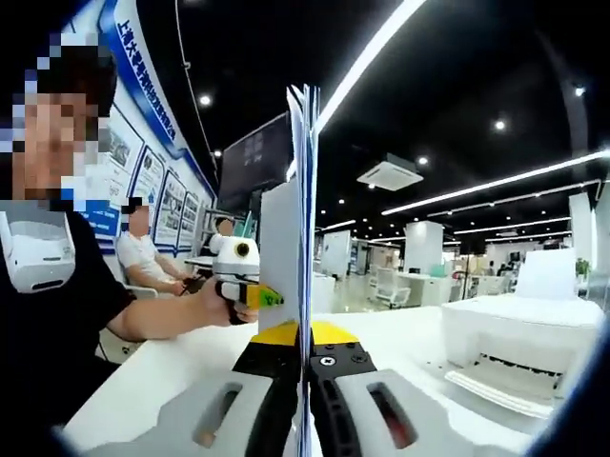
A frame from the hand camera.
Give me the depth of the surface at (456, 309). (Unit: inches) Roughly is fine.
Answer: 11 in
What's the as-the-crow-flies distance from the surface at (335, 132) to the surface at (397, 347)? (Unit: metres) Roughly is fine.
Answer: 3.15 m
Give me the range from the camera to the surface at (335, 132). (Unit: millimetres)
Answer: 2922 mm
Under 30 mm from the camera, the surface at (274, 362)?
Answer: No
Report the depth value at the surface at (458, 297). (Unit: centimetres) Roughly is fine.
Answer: 284 cm
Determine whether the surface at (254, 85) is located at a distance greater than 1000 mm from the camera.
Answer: Yes
